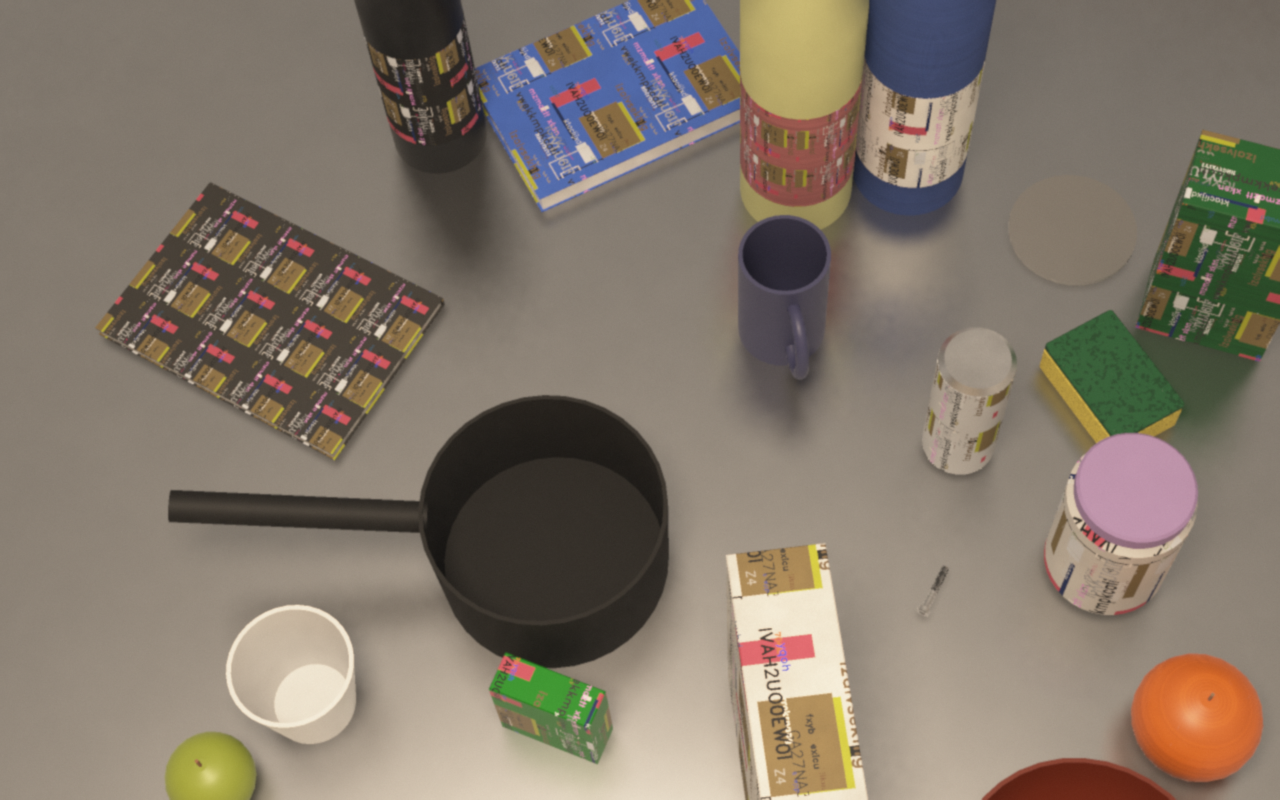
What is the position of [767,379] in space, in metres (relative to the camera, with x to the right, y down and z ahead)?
(0.096, -0.015, 1.446)

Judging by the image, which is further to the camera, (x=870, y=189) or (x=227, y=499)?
(x=870, y=189)

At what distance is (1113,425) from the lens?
4.519 ft

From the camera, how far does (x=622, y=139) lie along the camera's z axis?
5.007 feet

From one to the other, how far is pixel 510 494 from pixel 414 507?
117 millimetres

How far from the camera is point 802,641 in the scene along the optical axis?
1114 millimetres

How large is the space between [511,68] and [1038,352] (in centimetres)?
48.1

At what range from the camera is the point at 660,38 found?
61.77 inches

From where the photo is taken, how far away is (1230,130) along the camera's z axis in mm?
1527

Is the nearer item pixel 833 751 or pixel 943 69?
pixel 833 751

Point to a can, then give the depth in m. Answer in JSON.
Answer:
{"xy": [968, 399], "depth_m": 1.293}

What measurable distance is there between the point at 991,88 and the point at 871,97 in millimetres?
195

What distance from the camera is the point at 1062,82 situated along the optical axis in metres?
1.555

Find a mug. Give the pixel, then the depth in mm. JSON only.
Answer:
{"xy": [783, 314], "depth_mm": 1380}

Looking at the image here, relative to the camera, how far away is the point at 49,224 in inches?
60.56

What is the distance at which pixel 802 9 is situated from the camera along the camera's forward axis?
1.277 meters

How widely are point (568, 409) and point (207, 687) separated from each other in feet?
1.056

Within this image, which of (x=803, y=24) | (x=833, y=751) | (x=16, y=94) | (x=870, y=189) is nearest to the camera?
(x=833, y=751)

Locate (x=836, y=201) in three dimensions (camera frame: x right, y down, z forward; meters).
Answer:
(0.151, -0.153, 1.481)
